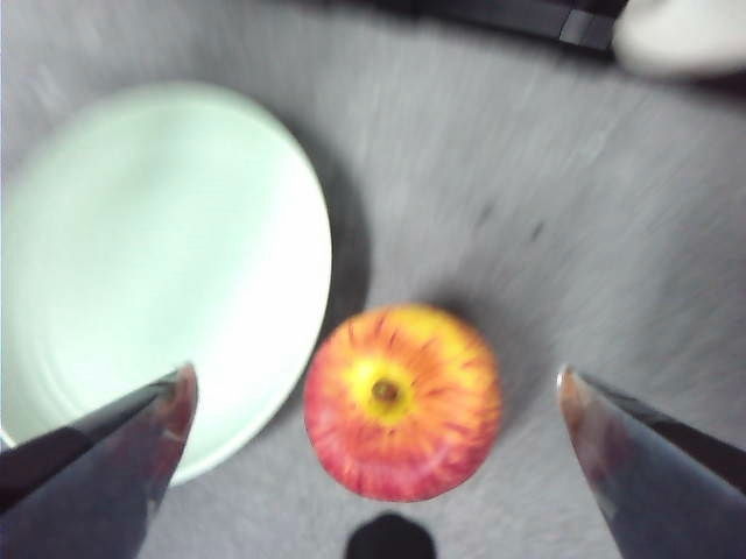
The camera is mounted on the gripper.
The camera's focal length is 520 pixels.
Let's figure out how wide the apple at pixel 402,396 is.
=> 6.8 centimeters
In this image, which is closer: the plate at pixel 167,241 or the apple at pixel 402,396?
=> the apple
